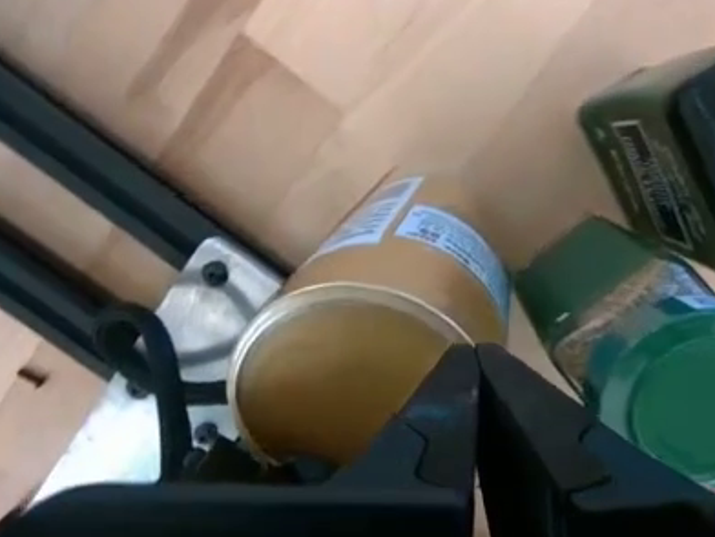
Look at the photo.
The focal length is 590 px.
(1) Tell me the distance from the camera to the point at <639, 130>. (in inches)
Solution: 6.0
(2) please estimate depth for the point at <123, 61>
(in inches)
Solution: 8.6
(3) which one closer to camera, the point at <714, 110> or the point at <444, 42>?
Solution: point at <714, 110>
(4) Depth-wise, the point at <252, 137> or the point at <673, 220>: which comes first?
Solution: point at <673, 220>
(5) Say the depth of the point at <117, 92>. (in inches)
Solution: 8.7
